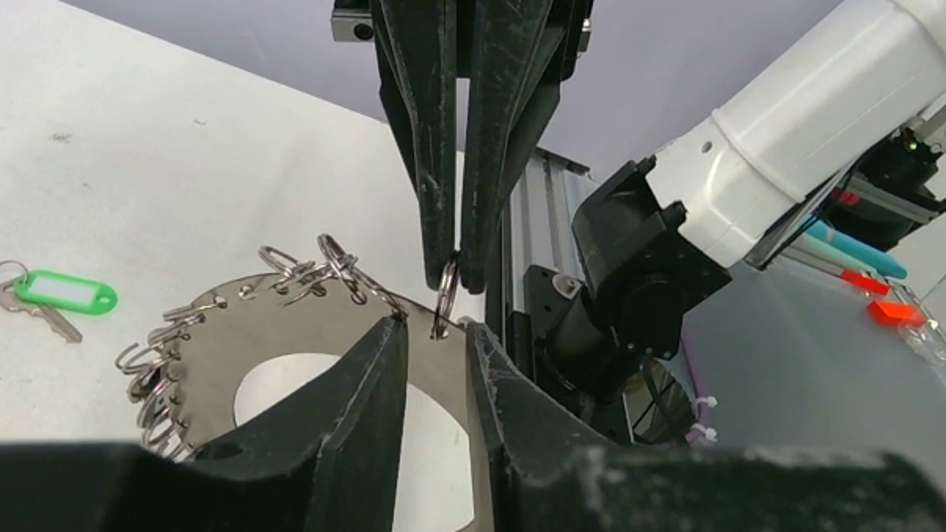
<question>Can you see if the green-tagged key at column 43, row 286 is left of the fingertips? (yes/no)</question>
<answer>yes</answer>
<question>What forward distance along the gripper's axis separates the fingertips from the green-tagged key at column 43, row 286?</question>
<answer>4 in</answer>
